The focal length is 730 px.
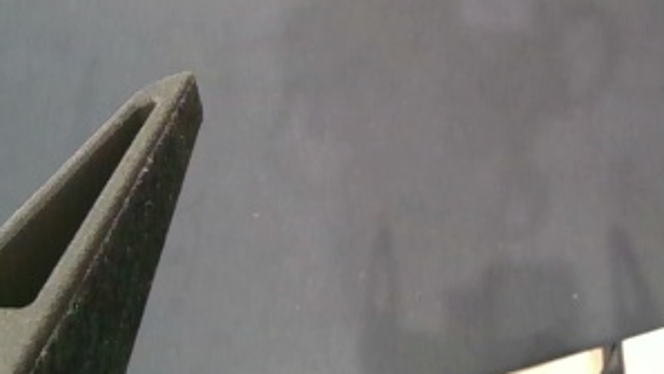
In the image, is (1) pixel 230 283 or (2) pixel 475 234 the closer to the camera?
(2) pixel 475 234

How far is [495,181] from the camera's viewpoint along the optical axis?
333mm

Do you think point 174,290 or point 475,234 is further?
point 174,290

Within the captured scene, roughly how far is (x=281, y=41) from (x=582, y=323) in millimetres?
196

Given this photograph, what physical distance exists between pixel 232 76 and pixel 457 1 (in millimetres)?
117

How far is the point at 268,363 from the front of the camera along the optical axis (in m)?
0.354

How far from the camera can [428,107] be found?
341 millimetres

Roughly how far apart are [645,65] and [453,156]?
0.326ft

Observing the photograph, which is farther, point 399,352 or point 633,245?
point 399,352

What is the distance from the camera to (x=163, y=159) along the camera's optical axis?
0.109 meters

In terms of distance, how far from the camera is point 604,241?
32.1 cm

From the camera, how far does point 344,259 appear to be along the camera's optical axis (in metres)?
0.348

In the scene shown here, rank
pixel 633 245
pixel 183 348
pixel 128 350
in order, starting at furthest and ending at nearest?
pixel 183 348, pixel 633 245, pixel 128 350

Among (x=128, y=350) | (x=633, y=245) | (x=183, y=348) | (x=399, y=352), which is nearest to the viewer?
(x=128, y=350)

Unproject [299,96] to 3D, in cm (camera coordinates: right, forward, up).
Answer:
(-1.5, 35.6, 4.5)

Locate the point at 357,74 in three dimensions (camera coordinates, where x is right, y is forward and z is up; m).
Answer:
(0.013, 0.350, 0.055)

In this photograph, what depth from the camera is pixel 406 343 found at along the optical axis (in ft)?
1.116

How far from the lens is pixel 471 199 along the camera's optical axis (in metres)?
0.336

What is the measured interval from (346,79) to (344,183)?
5.1 cm

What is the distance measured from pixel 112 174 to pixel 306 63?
25.9 centimetres

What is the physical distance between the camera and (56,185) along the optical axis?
0.098 meters

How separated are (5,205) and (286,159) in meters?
0.146

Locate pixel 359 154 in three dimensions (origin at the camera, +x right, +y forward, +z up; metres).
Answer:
(0.014, 0.348, 0.016)
